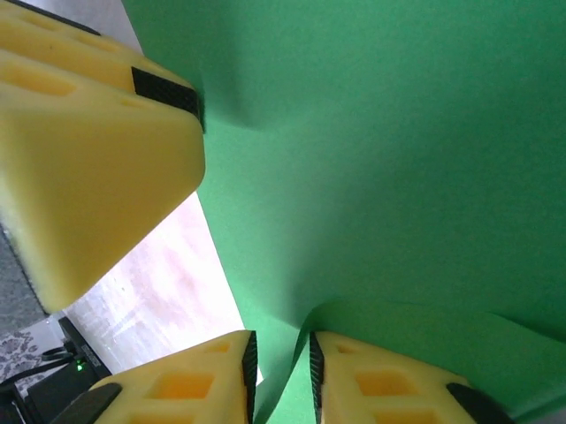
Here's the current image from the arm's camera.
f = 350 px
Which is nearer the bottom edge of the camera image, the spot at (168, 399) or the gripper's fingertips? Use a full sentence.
The spot at (168, 399) is nearer the bottom of the camera image than the gripper's fingertips.

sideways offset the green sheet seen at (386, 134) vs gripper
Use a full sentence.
To be in line with the green sheet, the fingertips should slide 17 mm to the right.

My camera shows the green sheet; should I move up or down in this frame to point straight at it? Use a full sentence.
To be aimed dead at the green sheet, I should move in my camera view up.

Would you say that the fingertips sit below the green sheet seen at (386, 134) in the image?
Yes.

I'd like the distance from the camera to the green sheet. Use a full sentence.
In this image, the depth of the green sheet is roughly 59 mm.

